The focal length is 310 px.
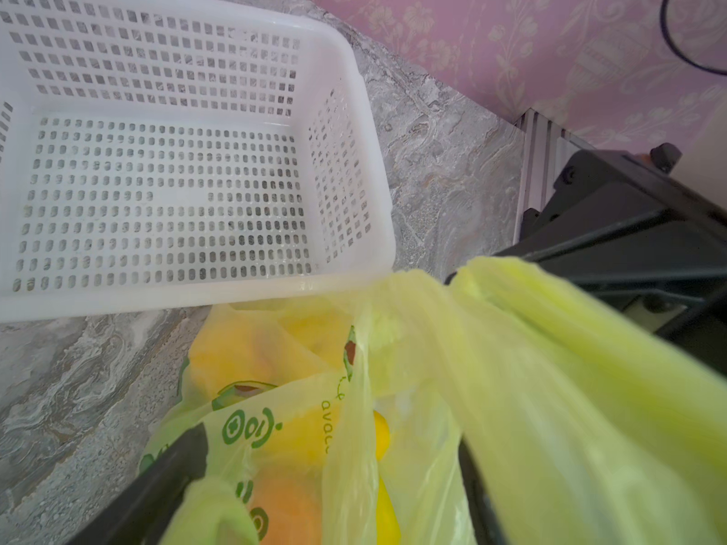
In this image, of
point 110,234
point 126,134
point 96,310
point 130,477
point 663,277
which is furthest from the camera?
point 126,134

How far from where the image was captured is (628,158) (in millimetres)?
144

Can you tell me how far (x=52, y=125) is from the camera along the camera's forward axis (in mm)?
269

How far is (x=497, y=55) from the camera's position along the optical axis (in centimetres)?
52.5

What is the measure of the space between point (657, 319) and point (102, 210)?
0.387m

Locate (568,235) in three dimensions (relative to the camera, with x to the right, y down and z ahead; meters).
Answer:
(0.070, -0.012, 0.114)

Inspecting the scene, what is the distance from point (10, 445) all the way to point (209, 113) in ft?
1.074

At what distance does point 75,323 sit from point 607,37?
0.735 m

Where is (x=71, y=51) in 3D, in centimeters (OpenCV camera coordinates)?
(-26.5, -18.8, 24.7)

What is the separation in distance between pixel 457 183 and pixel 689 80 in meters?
0.372

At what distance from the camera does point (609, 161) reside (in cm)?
13.6

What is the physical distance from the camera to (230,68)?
0.303m

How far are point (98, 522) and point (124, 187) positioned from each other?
0.315m

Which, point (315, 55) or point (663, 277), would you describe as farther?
point (315, 55)

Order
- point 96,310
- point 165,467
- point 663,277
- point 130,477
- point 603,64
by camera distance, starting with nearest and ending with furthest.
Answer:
1. point 165,467
2. point 663,277
3. point 96,310
4. point 130,477
5. point 603,64

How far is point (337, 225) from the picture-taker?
0.998ft

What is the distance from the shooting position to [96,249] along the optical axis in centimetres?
25.3

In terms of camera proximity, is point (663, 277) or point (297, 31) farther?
point (297, 31)

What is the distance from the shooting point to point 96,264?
0.252 meters

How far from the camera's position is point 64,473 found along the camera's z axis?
20.8cm

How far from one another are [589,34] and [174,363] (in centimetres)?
67.3

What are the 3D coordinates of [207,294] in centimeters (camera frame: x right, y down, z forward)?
(-10.0, 1.3, 18.6)

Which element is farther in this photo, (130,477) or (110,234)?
(110,234)
